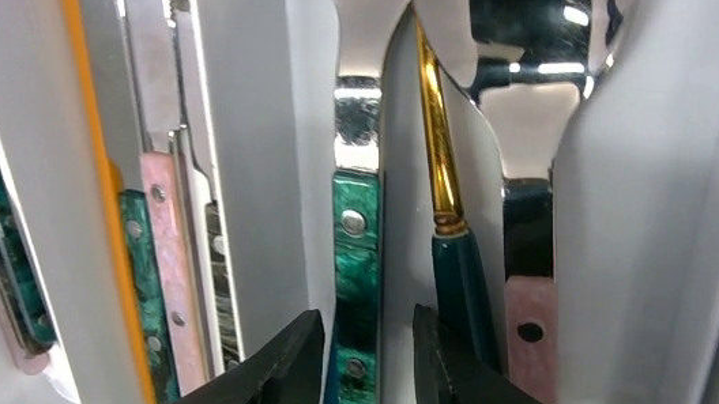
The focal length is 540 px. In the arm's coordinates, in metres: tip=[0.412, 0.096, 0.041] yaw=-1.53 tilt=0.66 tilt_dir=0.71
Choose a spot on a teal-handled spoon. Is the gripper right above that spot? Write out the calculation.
Teal-handled spoon: pixel (354, 260)
Spot straight below the gripper: (367, 318)
Error right in the image ≈ -0.001 m
Error up in the image ≈ 0.018 m
Image right, in the arm's axes = (cos(yaw), sin(yaw)) = (cos(-1.53), sin(-1.53)) = (0.041, -0.999)
Image up, in the arm's axes = (-sin(yaw), cos(yaw)) = (0.999, 0.041)
Move = error right × image right + error up × image up = -0.001 × (0.041, -0.999) + 0.018 × (0.999, 0.041) = (0.018, 0.002) m
Goal = tip + move = (0.412, 0.096) + (0.018, 0.002) = (0.430, 0.098) m
Distance to move = √(0.018² + 0.002²) = 0.018 m
Lined up (within 0.02 m)? 0.018 < 0.02, so yes
